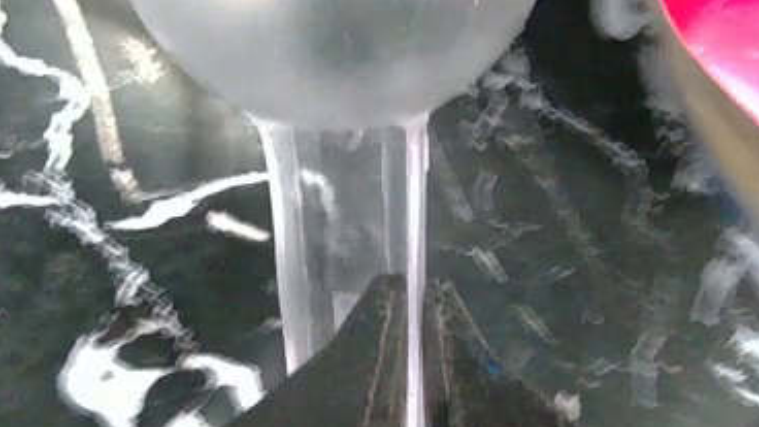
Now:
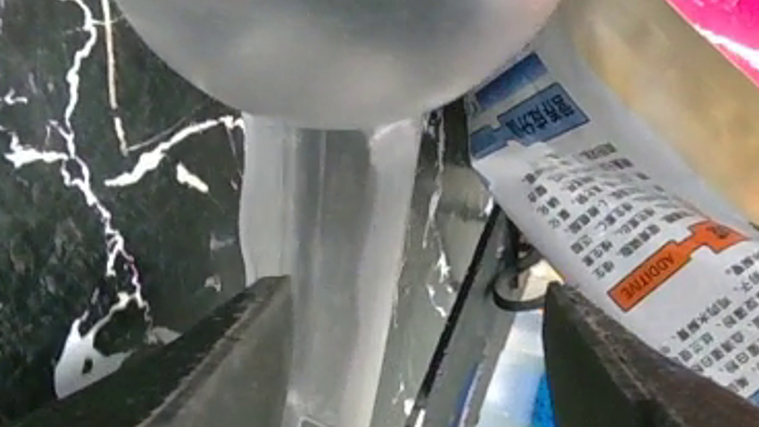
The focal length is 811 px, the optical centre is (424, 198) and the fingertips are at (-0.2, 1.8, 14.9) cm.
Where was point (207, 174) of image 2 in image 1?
[263, 225]
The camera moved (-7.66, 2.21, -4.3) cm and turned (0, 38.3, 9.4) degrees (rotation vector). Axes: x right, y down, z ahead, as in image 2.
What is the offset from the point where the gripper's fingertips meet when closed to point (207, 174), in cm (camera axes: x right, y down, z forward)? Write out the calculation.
In image 1: (263, 225)
Lens distortion: small
Without the rotation = (263, 225) rotated by (0, -38.3, -9.4) degrees = (-510, 339)
Disparity in x = -510 − 207 = -717 px
Pixels from centre = -510 − 424 = -934 px
Depth = (focal length × move right − pixels from centre × move ahead) ÷ disparity = (811 × (-7.66) − (-934) × (-4.3)) ÷ (-717) = (-6212.26 − 4016.2) ÷ (-717) = -10228.46 ÷ (-717) = 14.3 cm
Right of the camera = (x − centre x) × depth ÷ focal length = (207 − 424) × 14.3 ÷ 811 = -3.8 cm
Down from the camera = (y − centre y) × depth ÷ focal length = (174 − 198) × 14.3 ÷ 811 = -0.4 cm
Offset = (right, down, depth) − fingertips = (-3.8, -0.4, 14.3) − (-0.2, 1.8, 14.9) = (-3.6, -2.2, -0.6) cm
Between the fingers? no
